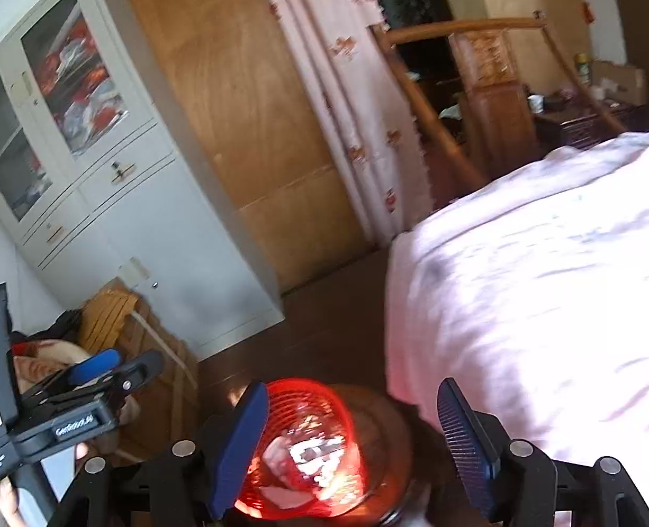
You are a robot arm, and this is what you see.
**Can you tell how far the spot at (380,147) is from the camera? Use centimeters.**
Roughly 155.5 centimeters from the viewpoint.

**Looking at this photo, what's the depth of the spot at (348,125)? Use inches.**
Maybe 56.6 inches.

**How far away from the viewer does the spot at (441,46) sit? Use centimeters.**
The spot at (441,46) sits about 258.2 centimeters away.

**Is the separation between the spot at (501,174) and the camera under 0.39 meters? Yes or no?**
No

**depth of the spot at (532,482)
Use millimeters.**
About 51 millimeters.

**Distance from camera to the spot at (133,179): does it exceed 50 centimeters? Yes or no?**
Yes

